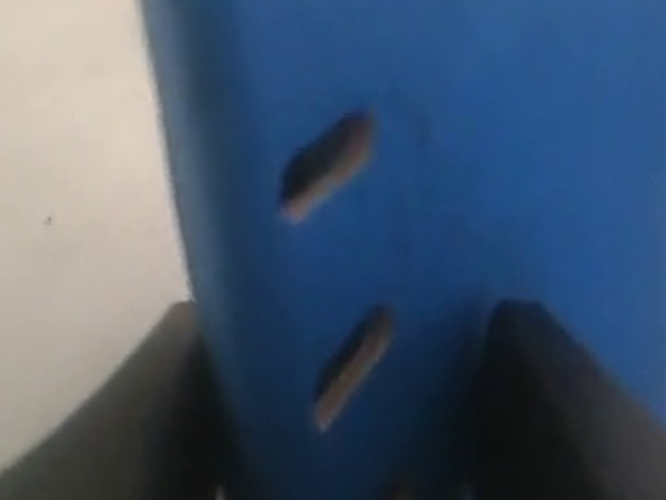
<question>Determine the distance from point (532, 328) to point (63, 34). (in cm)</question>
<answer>Close to 20 centimeters.</answer>
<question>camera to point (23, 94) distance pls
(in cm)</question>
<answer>Estimated at 26 centimeters.</answer>
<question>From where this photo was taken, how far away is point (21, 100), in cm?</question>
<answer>26 centimeters.</answer>
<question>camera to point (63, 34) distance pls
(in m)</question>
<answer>Somewhere near 0.28 meters.</answer>
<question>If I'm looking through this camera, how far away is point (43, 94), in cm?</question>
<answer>Its depth is about 26 centimeters.</answer>
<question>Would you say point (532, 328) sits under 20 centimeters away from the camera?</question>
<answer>yes</answer>
